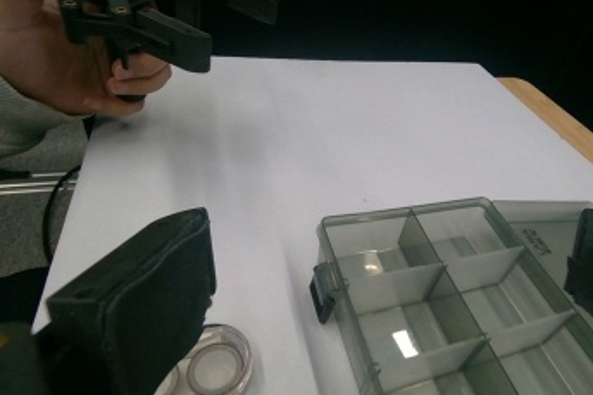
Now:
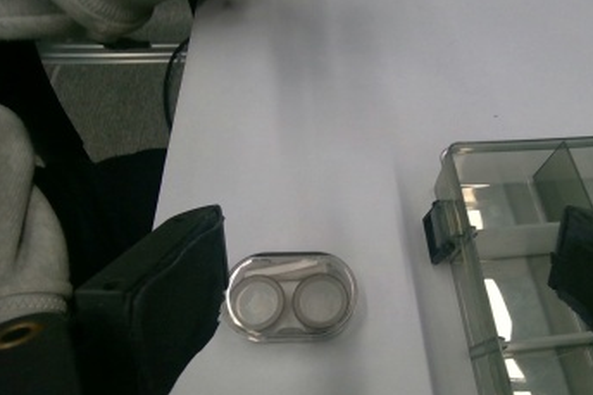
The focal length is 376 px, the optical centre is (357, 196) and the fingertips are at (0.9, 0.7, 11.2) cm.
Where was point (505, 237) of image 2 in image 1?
[376, 285]
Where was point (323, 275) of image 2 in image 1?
[217, 344]
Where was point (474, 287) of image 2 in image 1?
[352, 329]
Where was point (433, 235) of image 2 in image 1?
[317, 296]
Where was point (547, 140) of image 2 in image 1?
[397, 209]
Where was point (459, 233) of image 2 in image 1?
[335, 287]
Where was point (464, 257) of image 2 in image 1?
[344, 308]
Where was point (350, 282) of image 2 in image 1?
[245, 348]
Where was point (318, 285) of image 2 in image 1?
[212, 355]
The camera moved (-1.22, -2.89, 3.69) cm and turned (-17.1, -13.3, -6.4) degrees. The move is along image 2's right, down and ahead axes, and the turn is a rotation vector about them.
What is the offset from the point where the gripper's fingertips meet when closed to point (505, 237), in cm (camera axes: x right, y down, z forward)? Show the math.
Match in image 1: (376, 285)
Lens distortion: small
With the camera's turn undone = (376, 285) rotated by (17.1, 13.3, 6.4) degrees = (461, 179)
Disparity in y = 179 - 237 = -58 px
Pixels from centre = 179 - 196 = -17 px
Depth = (focal length * move down - pixels from centre * move ahead) / disparity = (376 * (-2.89) - (-17) * 3.69) / (-58) = (-1086.64 - (-62.73)) / (-58) = -1023.91 / (-58) = 17.7 cm
Right of the camera = (x - centre x) * depth / focal length = (505 - 357) * 17.7 / 376 = 7.0 cm
Down from the camera = (y - centre y) * depth / focal length = (237 - 196) * 17.7 / 376 = 1.9 cm
From the fingertips = (right, down, depth) - fingertips = (7.0, 1.9, 17.7) - (0.9, 0.7, 11.2) = (6.1, 1.2, 6.5) cm
Would the fingertips close on that exact spot? no
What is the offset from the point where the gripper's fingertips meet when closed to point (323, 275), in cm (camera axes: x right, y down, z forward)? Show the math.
Match in image 1: (217, 344)
Lens distortion: small
With the camera's turn undone = (217, 344) rotated by (17.1, 13.3, 6.4) degrees = (308, 210)
Disparity in y = 210 - 275 = -65 px
Pixels from centre = 210 - 196 = 14 px
Depth = (focal length * move down - pixels from centre * move ahead) / disparity = (376 * (-2.89) - 14 * 3.69) / (-65) = (-1086.64 - 51.66) / (-65) = -1138.3 / (-65) = 17.5 cm
Right of the camera = (x - centre x) * depth / focal length = (323 - 357) * 17.5 / 376 = -1.6 cm
Down from the camera = (y - centre y) * depth / focal length = (275 - 196) * 17.5 / 376 = 3.7 cm
From the fingertips = (right, down, depth) - fingertips = (-1.6, 3.7, 17.5) - (0.9, 0.7, 11.2) = (-2.5, 3.0, 6.3) cm
Would the fingertips close on that exact spot? no
